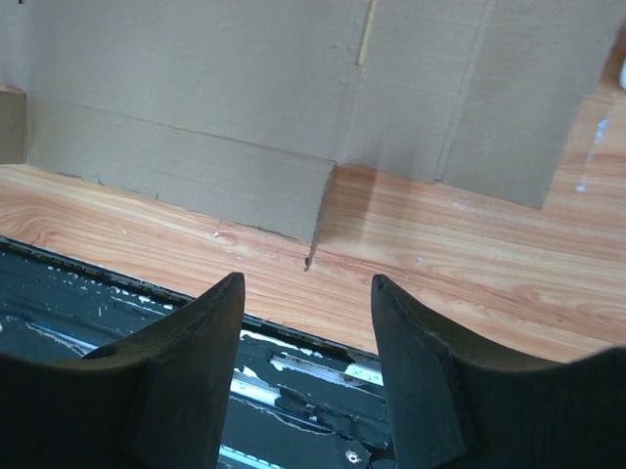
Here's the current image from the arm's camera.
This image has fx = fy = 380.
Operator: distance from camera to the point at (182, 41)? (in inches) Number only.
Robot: 10.1
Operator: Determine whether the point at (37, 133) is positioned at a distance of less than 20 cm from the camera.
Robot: No
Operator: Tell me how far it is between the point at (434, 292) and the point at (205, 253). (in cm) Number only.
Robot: 16.9
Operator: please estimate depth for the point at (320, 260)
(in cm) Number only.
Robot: 27.0
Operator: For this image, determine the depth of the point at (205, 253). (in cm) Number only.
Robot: 29.1
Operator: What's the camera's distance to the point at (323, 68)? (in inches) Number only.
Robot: 9.4
